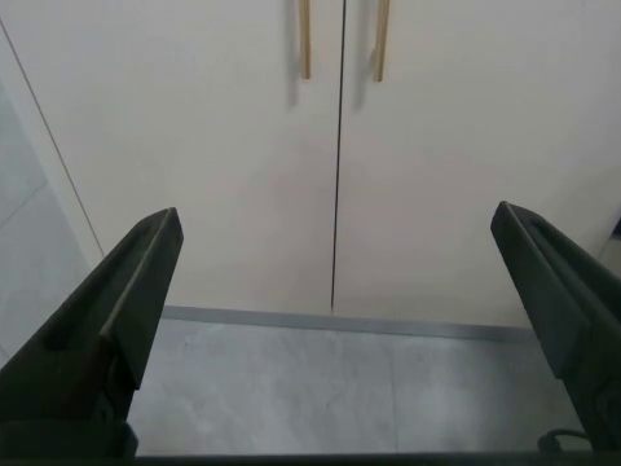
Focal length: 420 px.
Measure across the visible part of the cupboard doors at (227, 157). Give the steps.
Physical span ≈ 39.4 cm
Endpoints: (61, 157), (337, 157)
Apparent span = 337 − 61 = 276 px
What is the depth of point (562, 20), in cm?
41.5
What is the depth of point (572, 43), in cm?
42.8
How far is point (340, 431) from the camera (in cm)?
71.7
